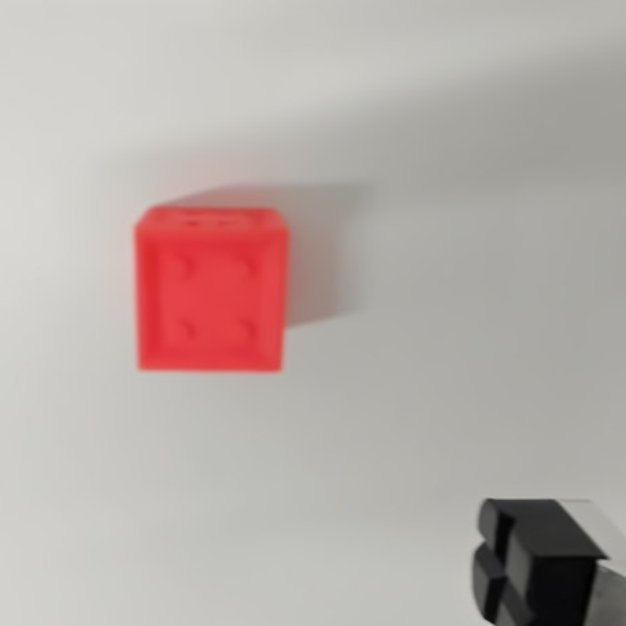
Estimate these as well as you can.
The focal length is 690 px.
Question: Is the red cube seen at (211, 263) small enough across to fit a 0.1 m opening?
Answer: Yes

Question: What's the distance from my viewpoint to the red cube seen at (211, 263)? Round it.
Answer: 25 cm

